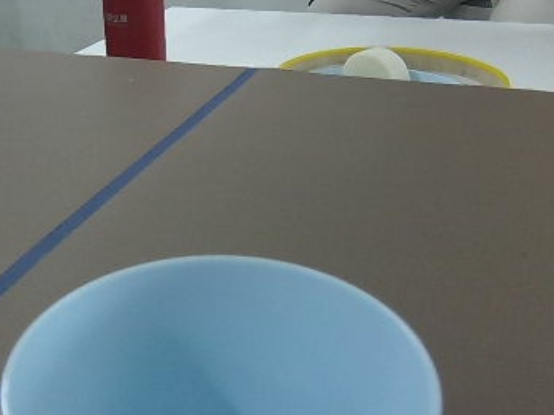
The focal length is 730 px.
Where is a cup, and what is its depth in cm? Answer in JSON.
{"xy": [190, 398], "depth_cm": 17.5}
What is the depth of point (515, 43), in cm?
103.0
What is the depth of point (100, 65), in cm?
63.4
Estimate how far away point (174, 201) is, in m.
0.39
